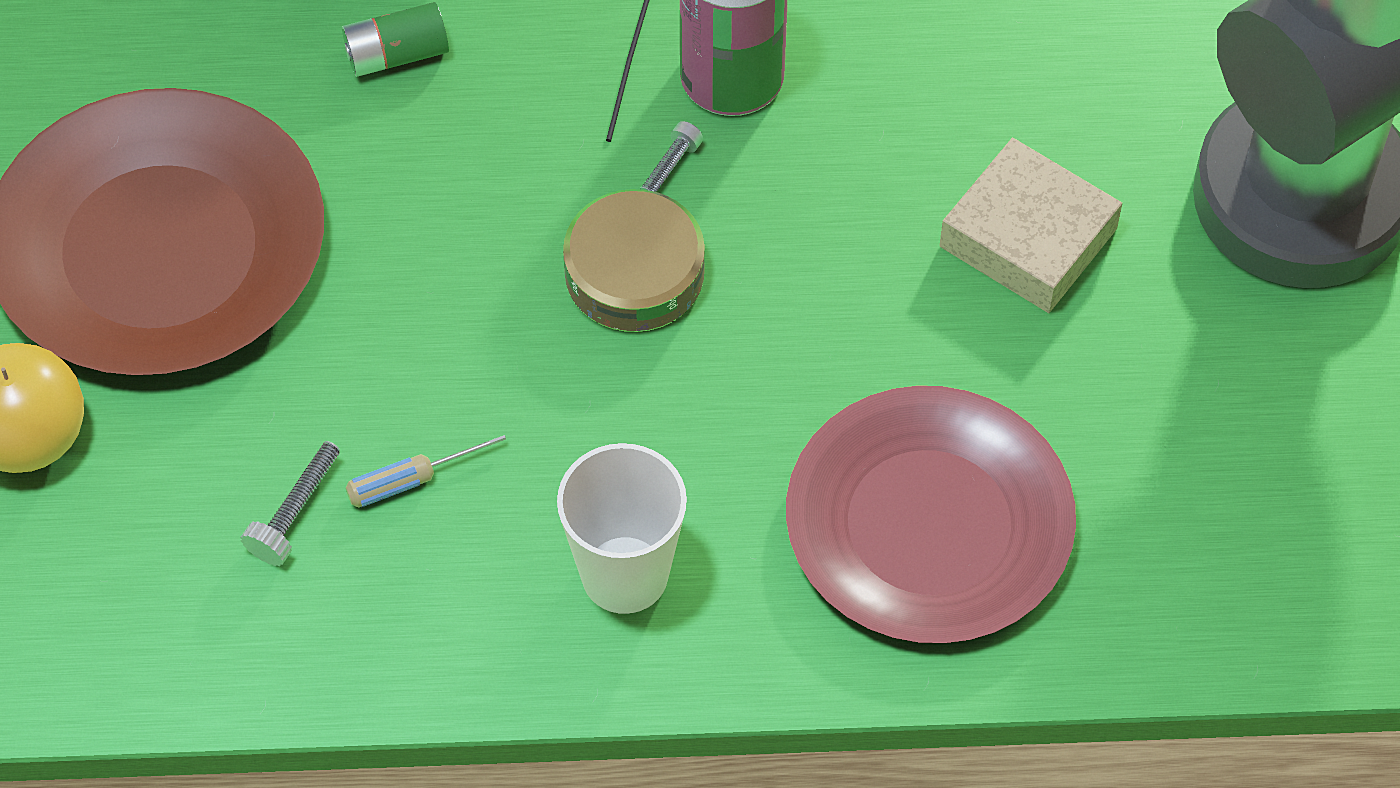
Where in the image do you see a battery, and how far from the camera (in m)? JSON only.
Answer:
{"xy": [395, 39], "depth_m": 2.023}

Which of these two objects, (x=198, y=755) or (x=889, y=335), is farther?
(x=889, y=335)

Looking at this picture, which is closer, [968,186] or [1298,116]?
[1298,116]

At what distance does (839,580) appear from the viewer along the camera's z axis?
6.088 ft

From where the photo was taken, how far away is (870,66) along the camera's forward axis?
6.724 feet

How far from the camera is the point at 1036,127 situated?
2.027 m

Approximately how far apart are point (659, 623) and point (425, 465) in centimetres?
16.7

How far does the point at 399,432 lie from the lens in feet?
6.292

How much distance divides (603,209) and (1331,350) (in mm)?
447

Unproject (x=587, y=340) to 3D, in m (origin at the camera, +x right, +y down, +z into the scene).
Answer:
(-0.068, -0.032, 1.949)

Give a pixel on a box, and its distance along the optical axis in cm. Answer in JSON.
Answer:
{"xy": [1030, 224], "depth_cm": 195.5}

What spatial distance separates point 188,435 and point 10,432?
113 millimetres

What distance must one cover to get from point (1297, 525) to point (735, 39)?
0.443 m

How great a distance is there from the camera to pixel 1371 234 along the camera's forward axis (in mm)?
1946

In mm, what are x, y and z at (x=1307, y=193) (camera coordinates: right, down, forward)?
(362, -119, 1925)

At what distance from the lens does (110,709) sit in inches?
72.01

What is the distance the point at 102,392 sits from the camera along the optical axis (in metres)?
1.931

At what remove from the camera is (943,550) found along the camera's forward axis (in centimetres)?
187.5
